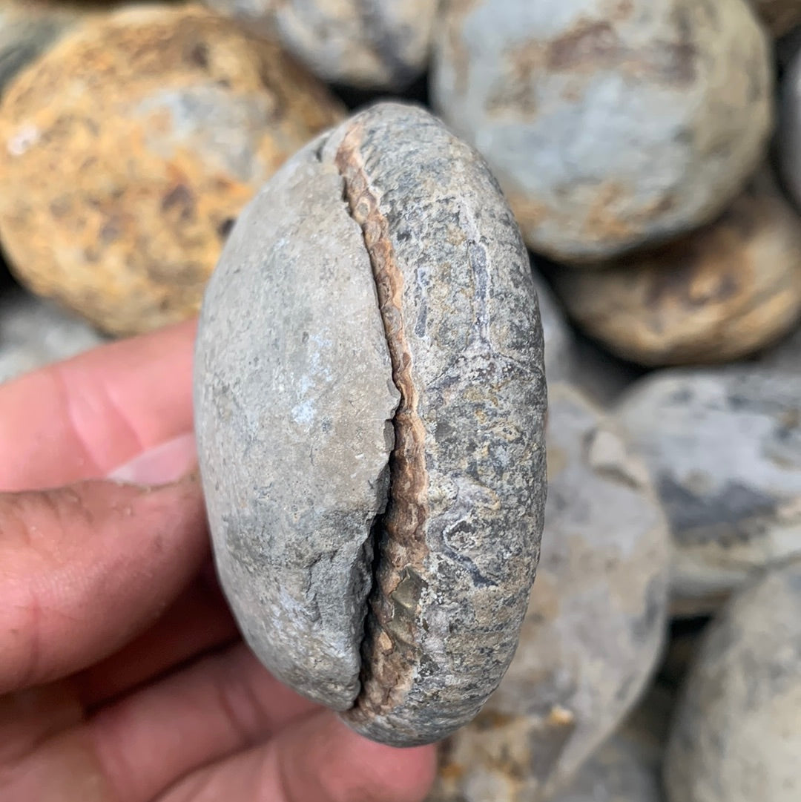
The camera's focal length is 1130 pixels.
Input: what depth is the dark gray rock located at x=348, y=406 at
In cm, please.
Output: About 14.6 cm
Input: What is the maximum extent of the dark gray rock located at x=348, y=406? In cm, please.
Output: About 8.3 cm
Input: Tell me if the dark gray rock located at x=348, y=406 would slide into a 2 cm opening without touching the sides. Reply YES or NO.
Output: NO
